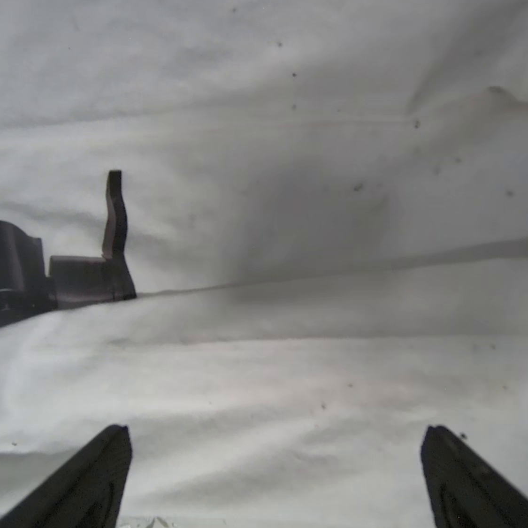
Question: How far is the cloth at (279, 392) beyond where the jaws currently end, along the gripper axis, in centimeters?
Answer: About 3.9 cm.

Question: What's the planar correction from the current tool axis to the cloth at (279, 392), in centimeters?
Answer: 0.2 cm to the right / 2.3 cm down.

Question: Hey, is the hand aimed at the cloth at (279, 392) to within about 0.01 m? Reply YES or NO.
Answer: NO.

